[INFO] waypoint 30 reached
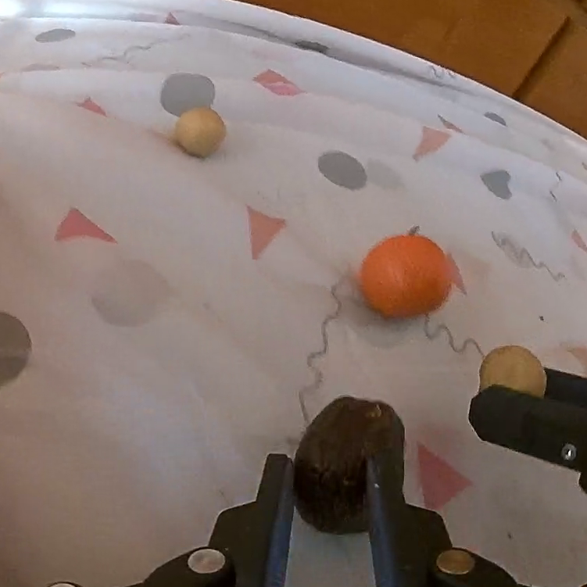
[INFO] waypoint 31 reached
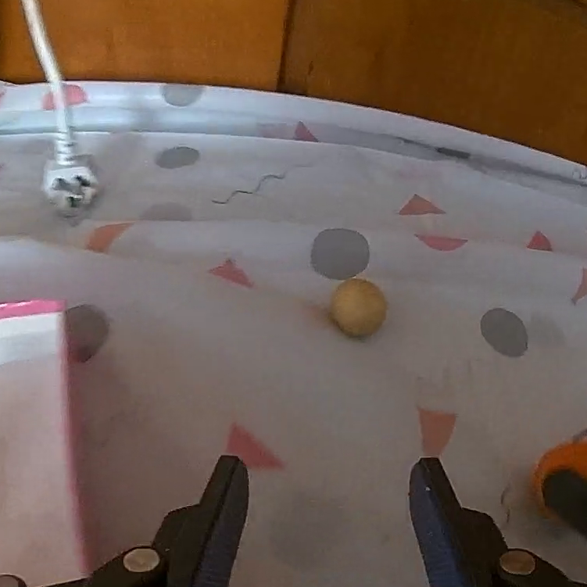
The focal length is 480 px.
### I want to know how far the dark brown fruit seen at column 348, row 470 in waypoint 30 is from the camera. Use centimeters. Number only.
12.2

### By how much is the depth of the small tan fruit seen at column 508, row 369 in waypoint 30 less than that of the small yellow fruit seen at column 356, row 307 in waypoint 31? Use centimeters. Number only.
6.7

